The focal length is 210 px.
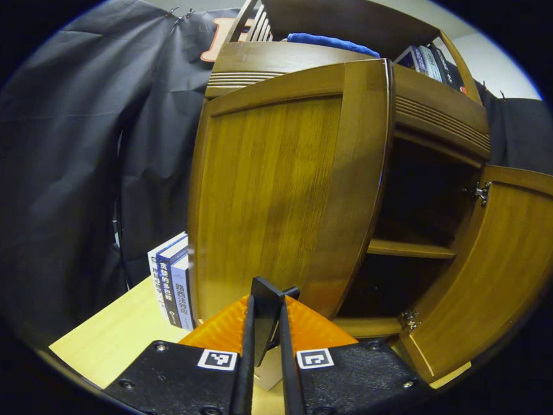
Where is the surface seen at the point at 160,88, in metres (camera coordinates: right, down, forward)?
(-0.374, -0.442, 0.474)

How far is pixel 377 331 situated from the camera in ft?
1.197

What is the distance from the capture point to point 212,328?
3.52 inches

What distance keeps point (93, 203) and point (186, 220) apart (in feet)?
1.069

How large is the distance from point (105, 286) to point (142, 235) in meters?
0.284

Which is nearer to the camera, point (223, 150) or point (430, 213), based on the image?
point (223, 150)

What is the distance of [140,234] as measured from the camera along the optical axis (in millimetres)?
576

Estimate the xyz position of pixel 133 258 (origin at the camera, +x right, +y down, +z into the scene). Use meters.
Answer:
(-0.506, 0.209, 0.578)

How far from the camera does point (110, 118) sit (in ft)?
1.213

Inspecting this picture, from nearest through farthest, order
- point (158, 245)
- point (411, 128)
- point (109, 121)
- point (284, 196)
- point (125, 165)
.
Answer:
point (284, 196) → point (411, 128) → point (109, 121) → point (125, 165) → point (158, 245)

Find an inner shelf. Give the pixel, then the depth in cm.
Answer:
(410, 248), 30.4 cm

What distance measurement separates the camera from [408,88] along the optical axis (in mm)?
224

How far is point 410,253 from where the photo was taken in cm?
29.1

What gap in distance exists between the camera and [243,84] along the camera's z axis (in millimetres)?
234

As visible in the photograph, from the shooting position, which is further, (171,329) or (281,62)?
(171,329)

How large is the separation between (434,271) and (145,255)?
0.877 m

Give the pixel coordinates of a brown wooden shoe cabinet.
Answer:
(432,119)

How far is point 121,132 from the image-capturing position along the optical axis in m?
0.430

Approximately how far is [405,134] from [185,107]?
23.94 inches
